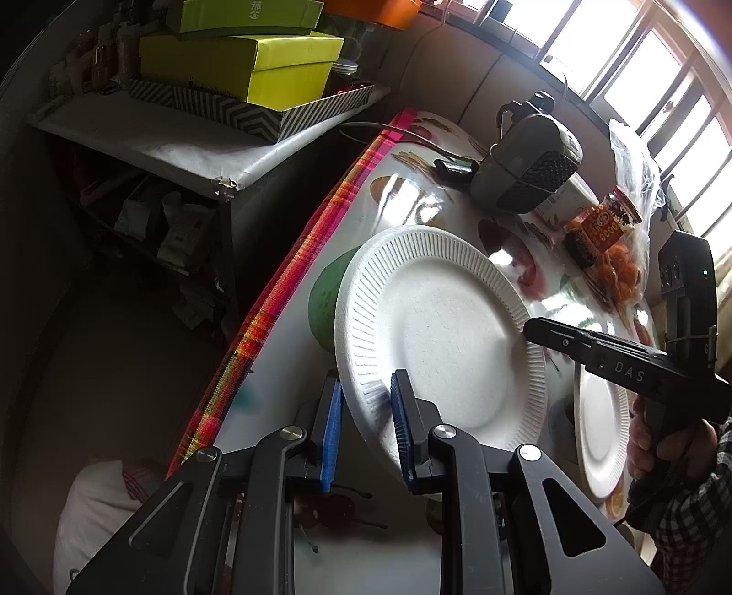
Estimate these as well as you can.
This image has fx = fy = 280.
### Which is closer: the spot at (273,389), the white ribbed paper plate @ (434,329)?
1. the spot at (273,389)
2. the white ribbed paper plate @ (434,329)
1

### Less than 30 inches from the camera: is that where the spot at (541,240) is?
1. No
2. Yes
2

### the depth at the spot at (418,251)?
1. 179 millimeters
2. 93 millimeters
1

